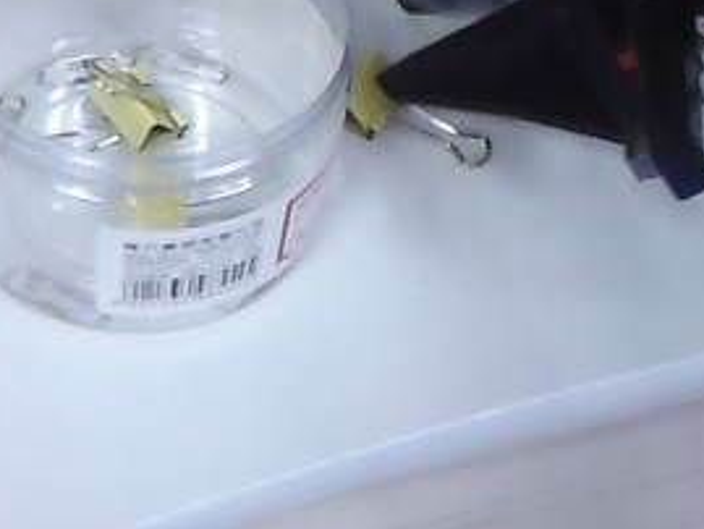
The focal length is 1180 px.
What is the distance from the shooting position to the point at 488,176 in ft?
1.155

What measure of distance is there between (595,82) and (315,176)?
7.8cm

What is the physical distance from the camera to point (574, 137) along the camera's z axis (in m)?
0.366

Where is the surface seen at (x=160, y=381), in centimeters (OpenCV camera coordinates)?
(-4.7, 2.8, 30.0)

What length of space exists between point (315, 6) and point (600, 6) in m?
0.073

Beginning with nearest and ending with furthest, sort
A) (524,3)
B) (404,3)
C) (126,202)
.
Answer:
(126,202), (524,3), (404,3)

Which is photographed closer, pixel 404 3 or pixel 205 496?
pixel 205 496

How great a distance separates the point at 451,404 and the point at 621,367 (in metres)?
0.050

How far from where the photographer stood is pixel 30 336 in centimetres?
30.2

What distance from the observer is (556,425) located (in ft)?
1.060

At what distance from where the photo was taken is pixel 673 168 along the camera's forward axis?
28.0cm

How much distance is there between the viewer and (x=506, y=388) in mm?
314

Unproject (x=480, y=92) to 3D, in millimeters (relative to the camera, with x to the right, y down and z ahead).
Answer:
(36, -48, 332)

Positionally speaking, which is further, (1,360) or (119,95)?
(119,95)

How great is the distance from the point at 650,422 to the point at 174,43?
0.625ft

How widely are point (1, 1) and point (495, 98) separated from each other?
134mm

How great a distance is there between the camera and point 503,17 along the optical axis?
319 millimetres

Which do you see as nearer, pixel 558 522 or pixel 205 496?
pixel 205 496

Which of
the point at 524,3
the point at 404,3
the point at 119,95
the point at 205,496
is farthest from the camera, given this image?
the point at 404,3

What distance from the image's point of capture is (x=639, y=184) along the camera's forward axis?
0.360 metres

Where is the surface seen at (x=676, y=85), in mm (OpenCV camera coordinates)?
(79, -44, 284)

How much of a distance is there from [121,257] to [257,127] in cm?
8.0

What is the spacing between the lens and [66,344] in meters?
0.302
